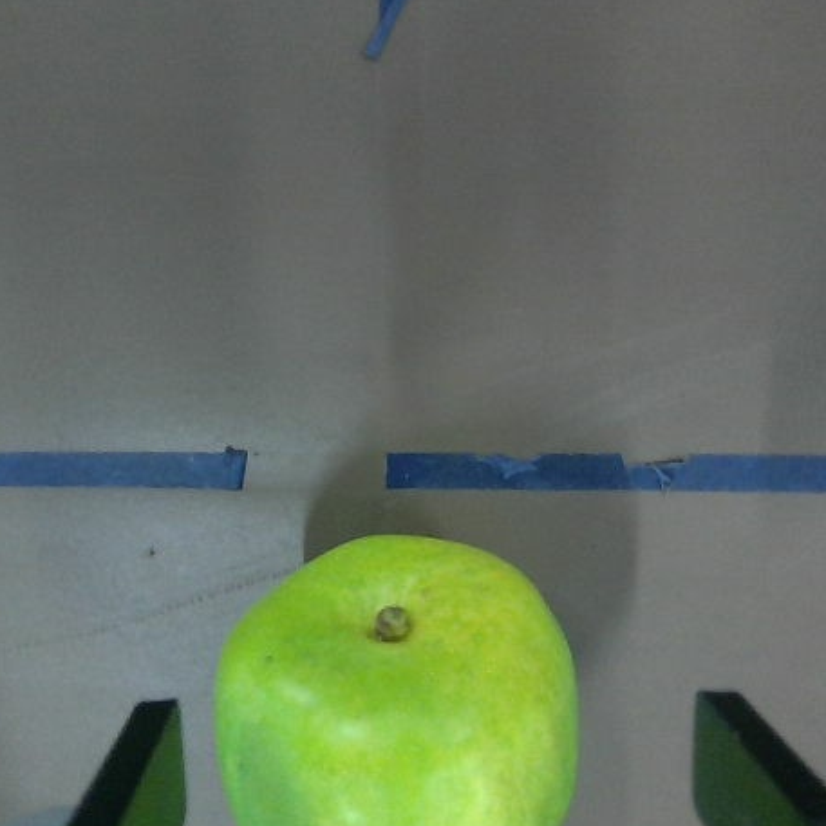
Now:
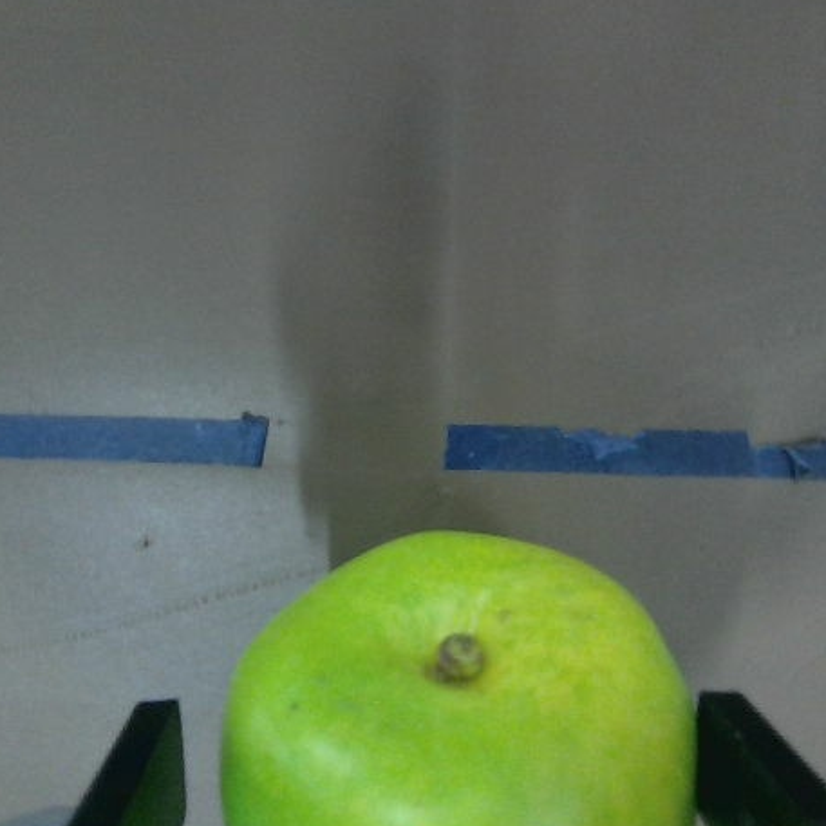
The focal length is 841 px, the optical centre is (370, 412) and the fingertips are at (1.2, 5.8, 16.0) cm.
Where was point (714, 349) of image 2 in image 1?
[591, 390]
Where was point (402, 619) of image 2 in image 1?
[350, 598]
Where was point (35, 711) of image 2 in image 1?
[62, 694]
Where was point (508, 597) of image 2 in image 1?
[430, 578]
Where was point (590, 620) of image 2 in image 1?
[487, 591]
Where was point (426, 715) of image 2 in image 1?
[364, 659]
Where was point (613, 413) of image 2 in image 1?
[516, 441]
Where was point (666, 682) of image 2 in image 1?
[541, 630]
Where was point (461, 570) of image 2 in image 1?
[395, 561]
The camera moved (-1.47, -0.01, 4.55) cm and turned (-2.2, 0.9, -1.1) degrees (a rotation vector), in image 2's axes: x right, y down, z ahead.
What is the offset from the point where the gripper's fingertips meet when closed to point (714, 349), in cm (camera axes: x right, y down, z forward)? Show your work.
In image 1: (591, 390)
Lens distortion: small
Corrected for the turn = (591, 390) rotated by (2.2, -0.9, 1.1) degrees = (578, 362)
Shift in x = 578 − 714 = -136 px
Pixels from centre = 578 − 370 = 208 px
Depth = (focal length × move right − pixels from centre × move ahead) ÷ shift = (841 × (-1.47) − 208 × 4.55) ÷ (-136) = (-1236.27 − 946.4) ÷ (-136) = -2182.67 ÷ (-136) = 16.0 cm
Right of the camera = (x − centre x) × depth ÷ focal length = (714 − 370) × 16.0 ÷ 841 = 6.5 cm
Down from the camera = (y − centre y) × depth ÷ focal length = (349 − 412) × 16.0 ÷ 841 = -1.2 cm
Offset = (right, down, depth) − fingertips = (6.5, -1.2, 16.0) − (1.2, 5.8, 16.0) = (5.3, -7.0, 0.0) cm
Between the fingers? no
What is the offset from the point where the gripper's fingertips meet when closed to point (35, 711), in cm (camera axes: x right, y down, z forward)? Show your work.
In image 1: (62, 694)
Lens distortion: small
Corrected for the turn = (62, 694) rotated by (2.2, -0.9, 1.1) degrees = (46, 654)
Shift in y = 654 − 711 = -57 px
Pixels from centre = 654 − 412 = 242 px
Depth = (focal length × move down − pixels from centre × move ahead) ÷ shift = (841 × (-0.01) − 242 × 4.55) ÷ (-57) = (-8.41 − 1101.1) ÷ (-57) = -1109.51 ÷ (-57) = 19.5 cm
Right of the camera = (x − centre x) × depth ÷ focal length = (35 − 370) × 19.5 ÷ 841 = -7.8 cm
Down from the camera = (y − centre y) × depth ÷ focal length = (711 − 412) × 19.5 ÷ 841 = 6.9 cm
Offset = (right, down, depth) − fingertips = (-7.8, 6.9, 19.5) − (1.2, 5.8, 16.0) = (-9.0, 1.1, 3.5) cm
Between the fingers? no
